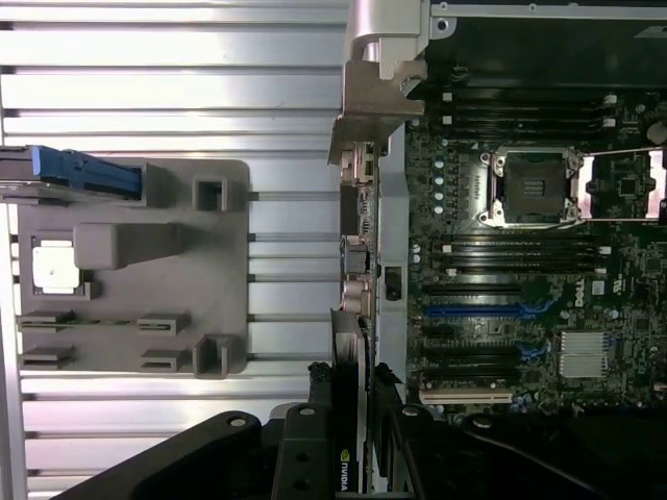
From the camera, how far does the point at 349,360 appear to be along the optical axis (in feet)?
0.462

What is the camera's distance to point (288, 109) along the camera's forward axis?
0.392 meters

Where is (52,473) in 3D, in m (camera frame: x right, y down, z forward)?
(-0.287, 0.224, 0.416)

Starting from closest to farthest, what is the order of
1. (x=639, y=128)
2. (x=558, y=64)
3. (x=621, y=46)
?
1. (x=621, y=46)
2. (x=558, y=64)
3. (x=639, y=128)

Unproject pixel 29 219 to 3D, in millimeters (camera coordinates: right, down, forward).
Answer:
(-290, -34, 388)

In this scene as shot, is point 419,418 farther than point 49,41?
No

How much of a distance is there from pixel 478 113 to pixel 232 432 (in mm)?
363

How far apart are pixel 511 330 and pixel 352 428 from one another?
306 mm

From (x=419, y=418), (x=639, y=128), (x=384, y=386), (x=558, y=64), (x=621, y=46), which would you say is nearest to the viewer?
(x=419, y=418)

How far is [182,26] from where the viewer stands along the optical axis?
385 millimetres

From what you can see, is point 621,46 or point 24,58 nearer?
point 621,46

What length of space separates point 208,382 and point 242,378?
0.034m

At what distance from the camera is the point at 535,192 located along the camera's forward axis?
1.249 feet

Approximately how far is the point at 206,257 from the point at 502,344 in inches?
11.72

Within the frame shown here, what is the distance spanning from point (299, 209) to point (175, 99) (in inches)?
6.23

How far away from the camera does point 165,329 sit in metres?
0.377

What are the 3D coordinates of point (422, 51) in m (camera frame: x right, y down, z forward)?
(0.051, -0.115, 0.231)

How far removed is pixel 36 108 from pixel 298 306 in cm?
31.6

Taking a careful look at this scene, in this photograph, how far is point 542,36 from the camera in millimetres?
259

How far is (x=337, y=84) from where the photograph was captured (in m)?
0.390

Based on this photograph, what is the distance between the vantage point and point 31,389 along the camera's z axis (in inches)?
16.13

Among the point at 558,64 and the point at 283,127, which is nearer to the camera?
the point at 558,64

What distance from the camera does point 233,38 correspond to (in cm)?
38.6
